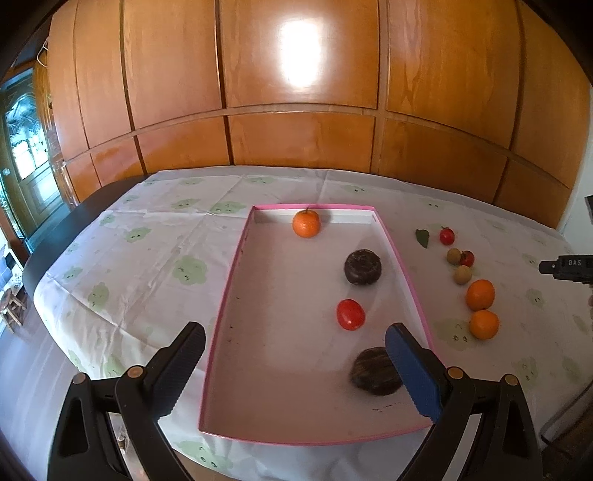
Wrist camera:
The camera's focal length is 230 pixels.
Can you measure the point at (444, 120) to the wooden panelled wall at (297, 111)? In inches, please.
14.2
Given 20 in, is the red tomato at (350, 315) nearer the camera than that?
yes
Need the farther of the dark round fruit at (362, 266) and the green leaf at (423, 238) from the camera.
green leaf
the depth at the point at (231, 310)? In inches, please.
8.9
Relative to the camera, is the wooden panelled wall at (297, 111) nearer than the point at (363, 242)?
no
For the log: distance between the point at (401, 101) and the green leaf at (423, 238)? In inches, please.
13.1
